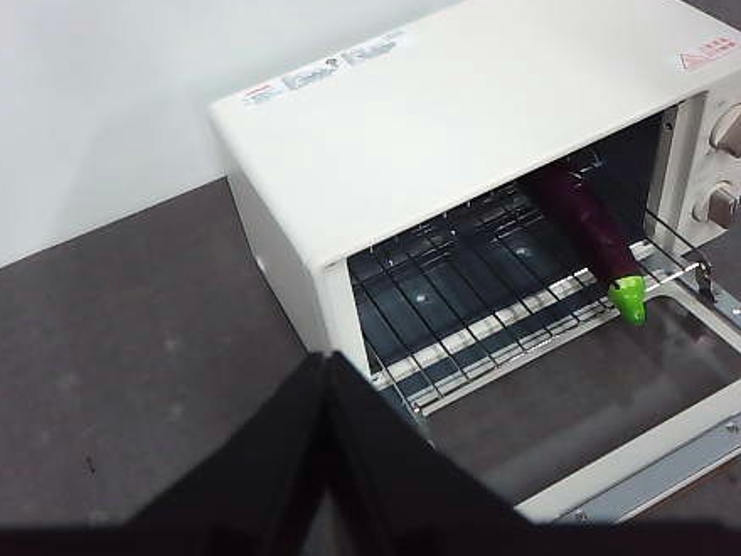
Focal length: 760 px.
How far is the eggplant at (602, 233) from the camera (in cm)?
53.6
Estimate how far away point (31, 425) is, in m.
0.66
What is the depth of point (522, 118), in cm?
52.0
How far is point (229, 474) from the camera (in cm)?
8.9
